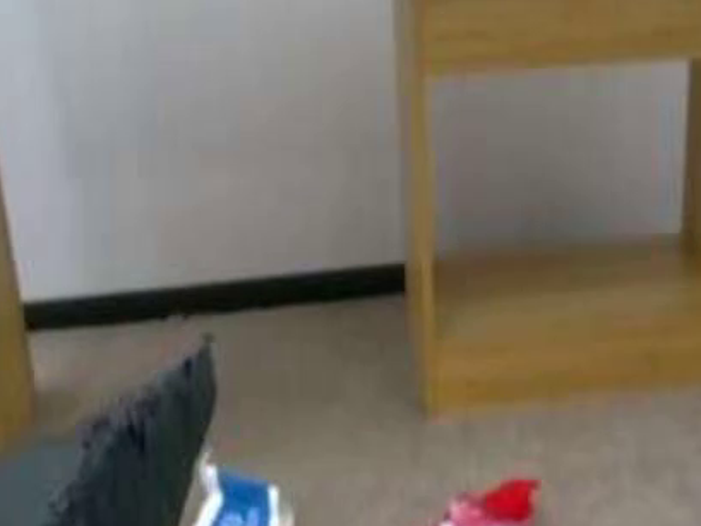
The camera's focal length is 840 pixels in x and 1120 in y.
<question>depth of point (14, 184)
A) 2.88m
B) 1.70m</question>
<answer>B) 1.70m</answer>
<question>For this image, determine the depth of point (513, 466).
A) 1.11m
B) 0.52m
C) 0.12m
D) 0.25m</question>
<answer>A) 1.11m</answer>
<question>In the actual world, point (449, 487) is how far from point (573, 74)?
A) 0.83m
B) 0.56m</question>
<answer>A) 0.83m</answer>
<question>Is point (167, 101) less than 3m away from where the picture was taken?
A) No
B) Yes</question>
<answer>B) Yes</answer>
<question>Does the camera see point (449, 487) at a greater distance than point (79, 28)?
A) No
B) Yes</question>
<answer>A) No</answer>
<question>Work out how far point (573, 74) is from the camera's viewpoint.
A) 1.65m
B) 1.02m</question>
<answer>A) 1.65m</answer>
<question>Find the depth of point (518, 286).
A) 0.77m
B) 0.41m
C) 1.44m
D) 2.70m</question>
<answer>C) 1.44m</answer>
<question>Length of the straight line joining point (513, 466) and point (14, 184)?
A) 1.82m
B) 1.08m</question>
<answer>B) 1.08m</answer>
